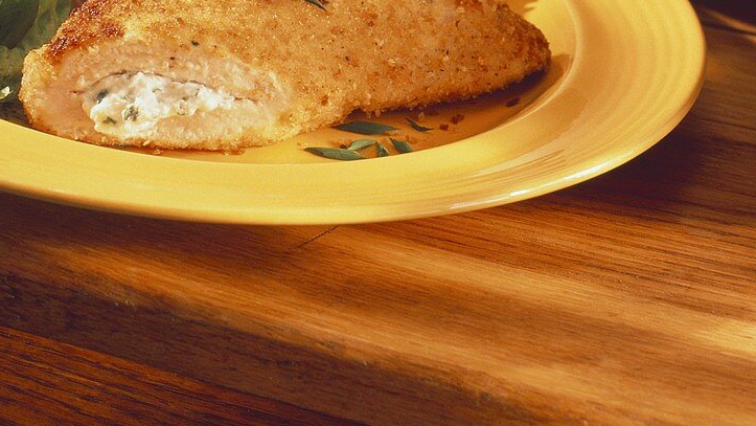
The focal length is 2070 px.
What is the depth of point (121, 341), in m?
0.475
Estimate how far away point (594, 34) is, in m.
0.567
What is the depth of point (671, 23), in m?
0.559
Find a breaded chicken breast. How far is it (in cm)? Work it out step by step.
Location: (269, 49)
Edges: (24, 72), (535, 26)
Apparent span = sqrt((535 - 24)^2 + (72 - 26)^2) = 513 px
True span: about 13.1 cm
Depth = focal length * true span / apparent span = 2070 * 13.1 / 513 = 52.9 cm
